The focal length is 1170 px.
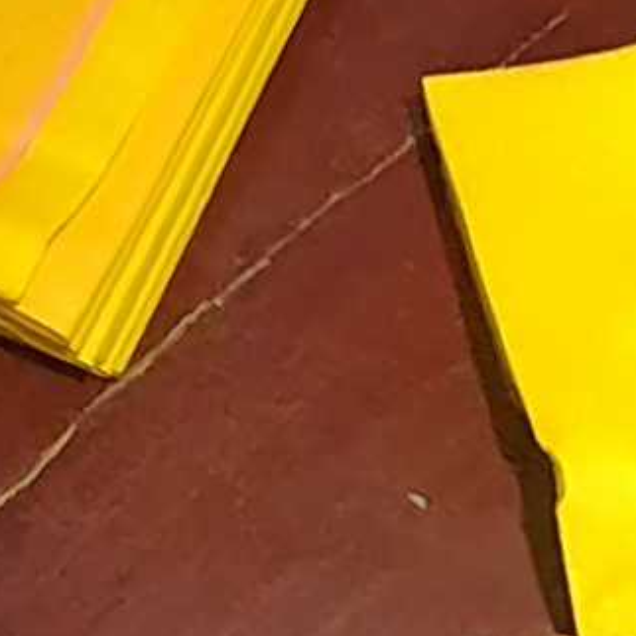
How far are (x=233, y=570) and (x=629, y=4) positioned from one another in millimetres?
301

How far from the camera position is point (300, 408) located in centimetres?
43.1

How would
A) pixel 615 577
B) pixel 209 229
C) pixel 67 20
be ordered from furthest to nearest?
pixel 209 229 > pixel 67 20 > pixel 615 577

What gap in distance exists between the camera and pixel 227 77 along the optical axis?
45.8cm

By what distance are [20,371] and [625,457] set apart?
0.21 metres

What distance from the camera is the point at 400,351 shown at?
445 millimetres

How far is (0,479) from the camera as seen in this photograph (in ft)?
1.36

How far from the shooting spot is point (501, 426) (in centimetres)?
43.0

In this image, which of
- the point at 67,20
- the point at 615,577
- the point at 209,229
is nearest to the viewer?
the point at 615,577

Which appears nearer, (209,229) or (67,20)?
(67,20)

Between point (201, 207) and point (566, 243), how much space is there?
0.14m

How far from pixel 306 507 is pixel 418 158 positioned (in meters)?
0.15

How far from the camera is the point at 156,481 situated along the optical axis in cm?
41.6

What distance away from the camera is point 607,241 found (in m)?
0.44

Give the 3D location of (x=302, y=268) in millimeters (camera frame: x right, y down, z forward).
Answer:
(-6, -19, 458)

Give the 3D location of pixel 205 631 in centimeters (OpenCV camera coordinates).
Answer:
(-3.8, 10.5, 39.7)

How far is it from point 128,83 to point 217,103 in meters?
0.04

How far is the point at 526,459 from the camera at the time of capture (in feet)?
1.39

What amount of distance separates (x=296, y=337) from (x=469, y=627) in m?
0.12

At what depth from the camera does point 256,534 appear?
41.2 cm

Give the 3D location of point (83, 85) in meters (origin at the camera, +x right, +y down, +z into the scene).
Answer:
(-0.086, -0.085, 0.421)

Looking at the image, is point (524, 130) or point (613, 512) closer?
point (613, 512)

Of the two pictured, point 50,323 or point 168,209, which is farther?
point 168,209
